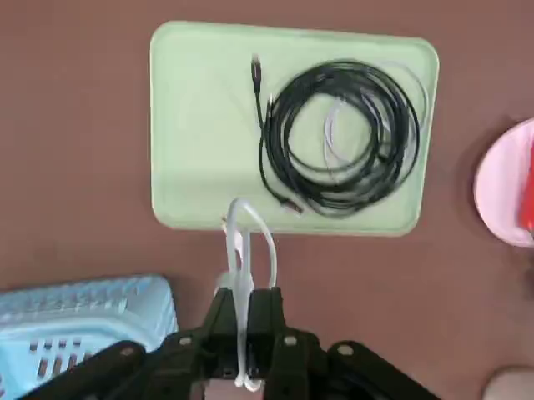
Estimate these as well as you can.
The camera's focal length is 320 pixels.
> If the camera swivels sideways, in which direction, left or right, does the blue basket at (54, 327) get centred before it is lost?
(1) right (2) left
(2) left
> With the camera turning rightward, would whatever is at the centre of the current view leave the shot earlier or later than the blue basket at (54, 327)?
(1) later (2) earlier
(1) later
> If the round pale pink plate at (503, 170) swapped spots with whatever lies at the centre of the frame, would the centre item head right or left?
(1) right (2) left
(1) right
